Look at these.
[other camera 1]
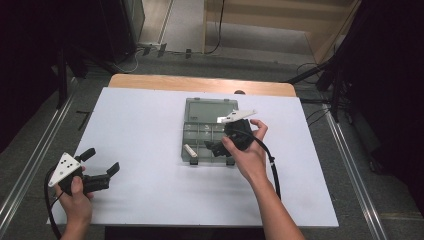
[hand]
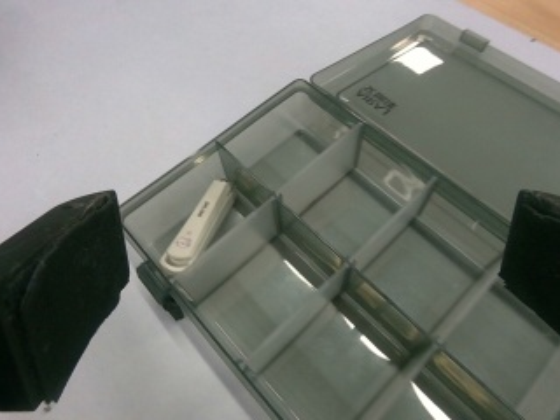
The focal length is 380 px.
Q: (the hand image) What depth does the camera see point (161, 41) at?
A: 312 mm
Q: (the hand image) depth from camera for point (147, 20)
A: 328 mm
